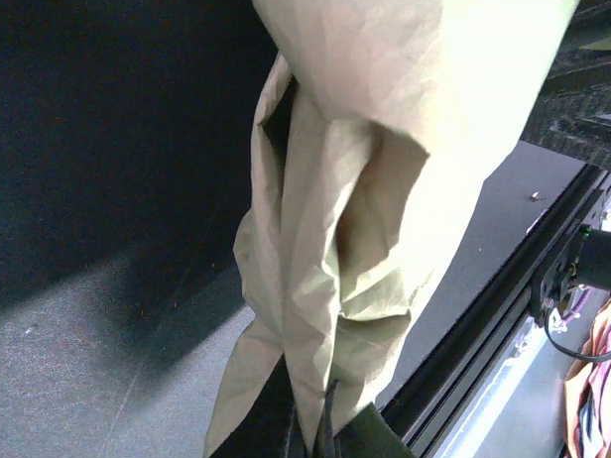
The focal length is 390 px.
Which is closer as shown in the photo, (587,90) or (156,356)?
(587,90)

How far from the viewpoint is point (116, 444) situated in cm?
12.8

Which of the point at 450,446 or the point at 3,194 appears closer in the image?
the point at 3,194

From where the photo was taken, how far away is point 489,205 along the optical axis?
276 mm

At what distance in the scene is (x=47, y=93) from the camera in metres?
0.095

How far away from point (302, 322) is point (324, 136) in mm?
32

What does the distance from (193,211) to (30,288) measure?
0.049 metres

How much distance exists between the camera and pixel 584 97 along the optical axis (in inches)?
3.66

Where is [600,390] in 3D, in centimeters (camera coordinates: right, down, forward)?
(47.8, 26.1, 61.5)

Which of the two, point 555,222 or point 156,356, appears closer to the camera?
point 156,356

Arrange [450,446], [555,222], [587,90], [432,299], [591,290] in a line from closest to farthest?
[587,90]
[432,299]
[450,446]
[555,222]
[591,290]

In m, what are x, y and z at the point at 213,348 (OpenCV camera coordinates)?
(-0.034, 0.045, 0.145)

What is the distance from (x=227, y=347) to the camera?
14.9 centimetres

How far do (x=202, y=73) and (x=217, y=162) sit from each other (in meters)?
0.028

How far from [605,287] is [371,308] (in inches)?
17.49

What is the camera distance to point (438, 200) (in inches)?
2.60

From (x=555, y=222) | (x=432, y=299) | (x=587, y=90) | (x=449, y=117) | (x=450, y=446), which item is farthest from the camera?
(x=555, y=222)

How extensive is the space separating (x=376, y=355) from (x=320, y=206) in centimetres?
3.1

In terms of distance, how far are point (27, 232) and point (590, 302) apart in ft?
2.285

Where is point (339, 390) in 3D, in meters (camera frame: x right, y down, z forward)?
(0.006, 0.028, 0.067)

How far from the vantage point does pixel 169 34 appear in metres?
0.110

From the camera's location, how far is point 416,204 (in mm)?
64

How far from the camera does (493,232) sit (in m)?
0.291
